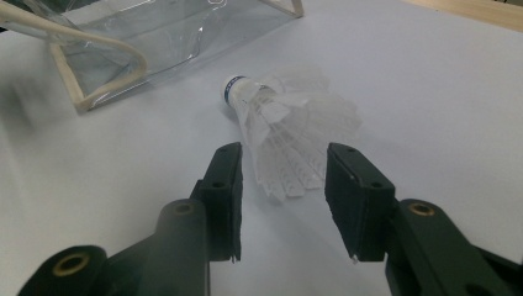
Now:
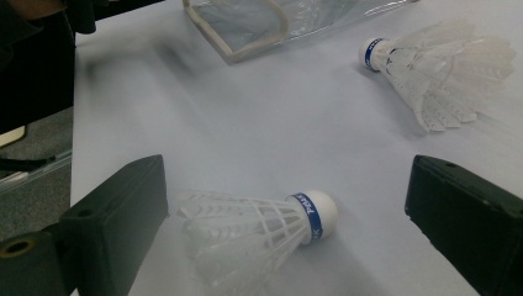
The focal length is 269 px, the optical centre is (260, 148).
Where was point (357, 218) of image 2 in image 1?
out of view
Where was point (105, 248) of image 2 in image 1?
on the gripper
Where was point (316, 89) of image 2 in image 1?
[172, 142]
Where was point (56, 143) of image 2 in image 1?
out of view
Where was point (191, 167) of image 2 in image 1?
out of view
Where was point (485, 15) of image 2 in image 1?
[362, 33]
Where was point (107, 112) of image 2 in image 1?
out of view
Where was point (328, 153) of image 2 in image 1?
hidden
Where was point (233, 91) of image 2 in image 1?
[75, 153]
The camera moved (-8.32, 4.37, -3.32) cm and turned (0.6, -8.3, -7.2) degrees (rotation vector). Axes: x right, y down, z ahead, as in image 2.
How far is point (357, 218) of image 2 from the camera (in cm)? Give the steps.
Match in image 1: out of view, so can't triangulate
Estimated depth ≈ 15.3 cm
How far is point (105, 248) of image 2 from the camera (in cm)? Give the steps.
Match in image 1: it moves with the camera, so can't triangulate
Estimated depth ≈ 5.9 cm
